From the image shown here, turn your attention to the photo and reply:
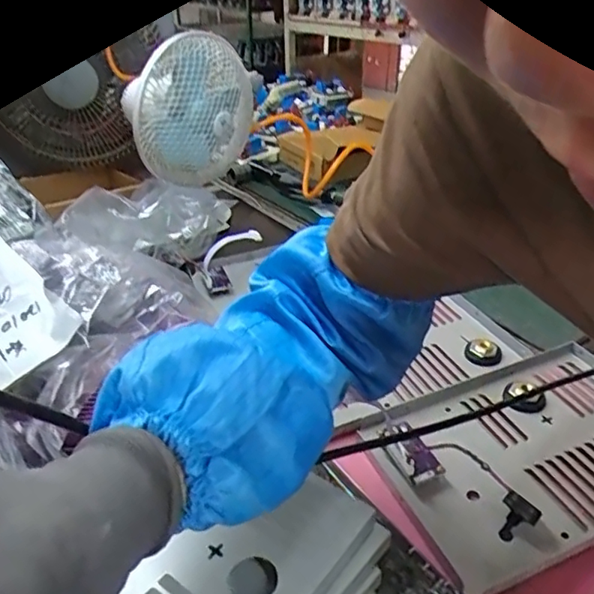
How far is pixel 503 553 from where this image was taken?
1.405 ft

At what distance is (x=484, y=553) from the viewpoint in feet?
1.43

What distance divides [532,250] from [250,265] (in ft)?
1.93

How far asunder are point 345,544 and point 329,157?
2.925 feet

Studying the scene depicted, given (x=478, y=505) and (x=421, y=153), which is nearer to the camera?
(x=421, y=153)

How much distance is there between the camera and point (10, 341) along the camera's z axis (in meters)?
0.46

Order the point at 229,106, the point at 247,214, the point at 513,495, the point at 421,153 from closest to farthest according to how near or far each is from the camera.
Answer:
1. the point at 421,153
2. the point at 513,495
3. the point at 229,106
4. the point at 247,214

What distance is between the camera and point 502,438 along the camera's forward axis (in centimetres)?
51.7

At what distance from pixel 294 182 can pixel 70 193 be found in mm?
393

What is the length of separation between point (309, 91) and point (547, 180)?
66.27 inches

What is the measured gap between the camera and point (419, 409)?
54.9 cm

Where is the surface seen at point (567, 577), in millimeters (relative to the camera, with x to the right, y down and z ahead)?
(197, 205, 414)

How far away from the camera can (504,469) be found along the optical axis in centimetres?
49.1

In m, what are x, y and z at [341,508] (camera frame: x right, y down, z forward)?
(0.031, 0.147, 0.395)

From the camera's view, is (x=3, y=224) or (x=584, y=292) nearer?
(x=584, y=292)

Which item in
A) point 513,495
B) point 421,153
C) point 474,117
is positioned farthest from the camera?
point 513,495

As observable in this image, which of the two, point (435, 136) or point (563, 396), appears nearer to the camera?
point (435, 136)

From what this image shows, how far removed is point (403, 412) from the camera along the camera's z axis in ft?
1.77

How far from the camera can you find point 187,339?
0.29 m

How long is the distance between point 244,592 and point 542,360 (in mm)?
397

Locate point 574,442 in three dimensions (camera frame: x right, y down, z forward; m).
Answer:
(0.250, 0.131, 0.511)

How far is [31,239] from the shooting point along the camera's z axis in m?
0.59
